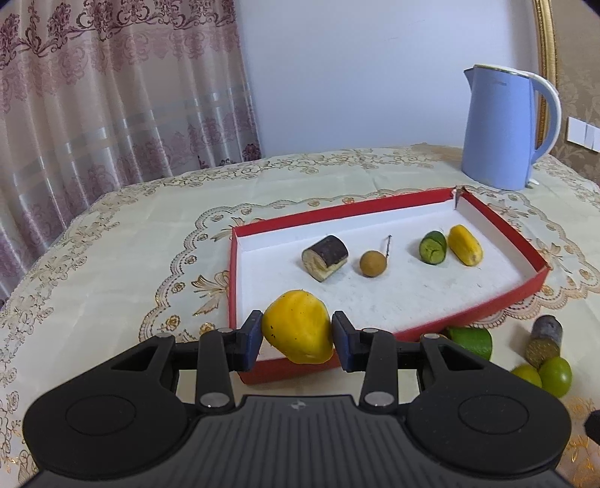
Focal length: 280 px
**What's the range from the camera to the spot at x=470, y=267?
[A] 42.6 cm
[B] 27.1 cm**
[B] 27.1 cm

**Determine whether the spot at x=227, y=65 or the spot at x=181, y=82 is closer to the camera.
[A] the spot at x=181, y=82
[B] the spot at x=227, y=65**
[A] the spot at x=181, y=82

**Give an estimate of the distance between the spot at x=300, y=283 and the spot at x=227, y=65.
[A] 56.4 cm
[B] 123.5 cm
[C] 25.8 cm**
[B] 123.5 cm

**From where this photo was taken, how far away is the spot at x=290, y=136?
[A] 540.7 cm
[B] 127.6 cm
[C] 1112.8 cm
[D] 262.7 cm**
[B] 127.6 cm

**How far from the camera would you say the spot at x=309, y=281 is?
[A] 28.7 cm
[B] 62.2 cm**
[A] 28.7 cm

